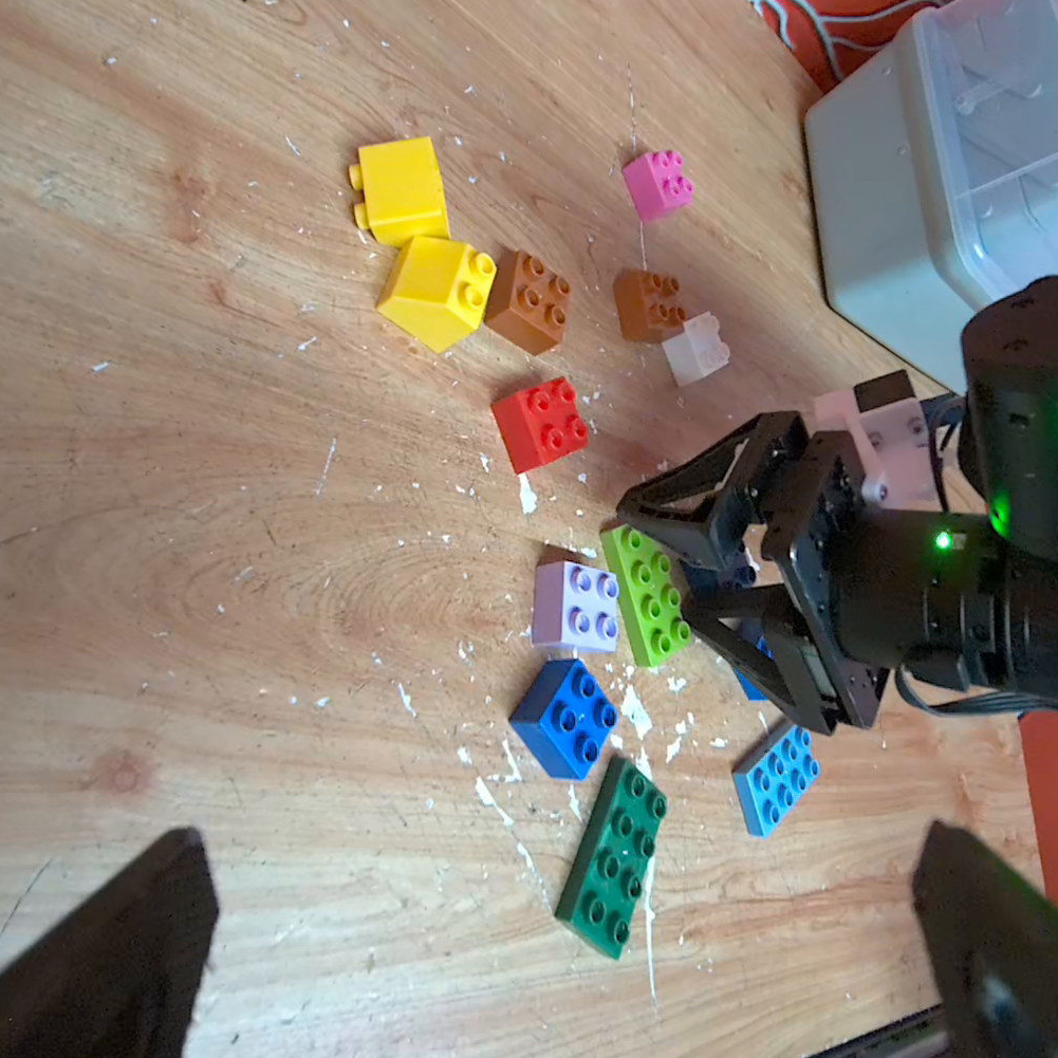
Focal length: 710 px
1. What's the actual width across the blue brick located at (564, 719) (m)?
approx. 0.037 metres
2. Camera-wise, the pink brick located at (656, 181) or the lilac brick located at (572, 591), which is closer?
the lilac brick
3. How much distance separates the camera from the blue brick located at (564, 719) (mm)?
approx. 284 millimetres
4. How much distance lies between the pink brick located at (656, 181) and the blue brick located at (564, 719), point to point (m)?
approx. 0.288 metres
